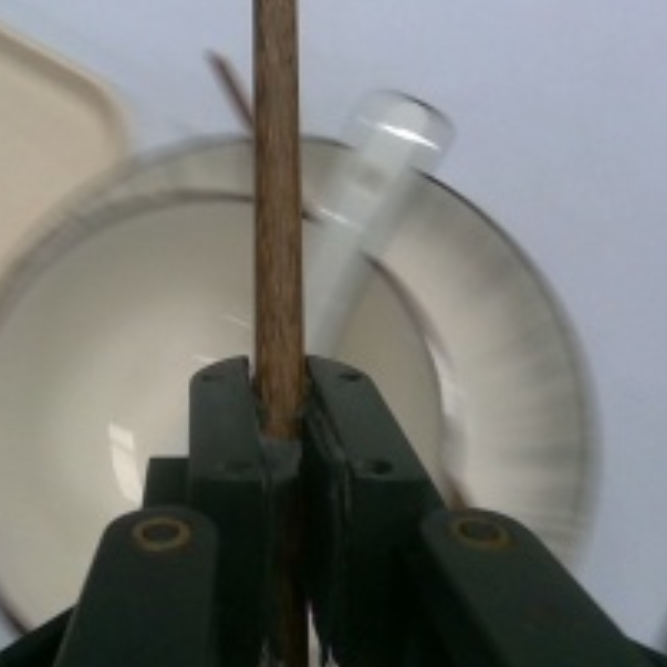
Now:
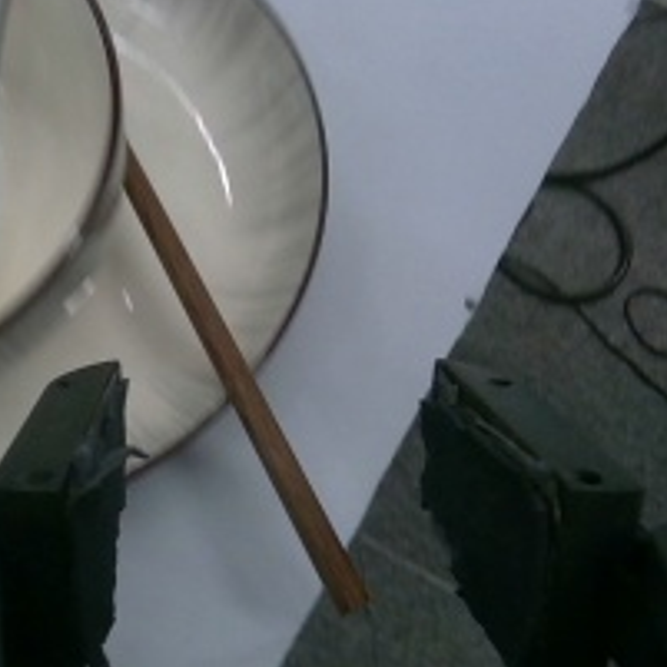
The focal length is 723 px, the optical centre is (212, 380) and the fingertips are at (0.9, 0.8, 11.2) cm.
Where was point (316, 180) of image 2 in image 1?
[578, 427]
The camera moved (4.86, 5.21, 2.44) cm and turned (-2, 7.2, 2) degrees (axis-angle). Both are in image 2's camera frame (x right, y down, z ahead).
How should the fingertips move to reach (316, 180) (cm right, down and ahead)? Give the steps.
Match in image 1: (578, 427)
Lens distortion: small
With the camera's turn undone = (578, 427) rotated by (2, -7.2, -2) degrees = (471, 389)
Parallax in y = 389 - 180 = 209 px
Pixels from centre = 389 - 380 = 9 px
Depth = (focal length * move down - pixels from centre * move ahead) / parallax = (723 * 5.21 - 9 * 2.44) / 209 = (3766.83 - 21.96) / 209 = 3744.87 / 209 = 17.9 cm
Right of the camera = (x - centre x) * depth / focal length = (316 - 212) * 17.9 / 723 = 2.6 cm
Down from the camera = (y - centre y) * depth / focal length = (180 - 380) * 17.9 / 723 = -5.0 cm
From the fingertips = (right, down, depth) - fingertips = (2.6, -5.0, 17.9) - (0.9, 0.8, 11.2) = (1.7, -5.8, 6.7) cm
Between the fingers? no
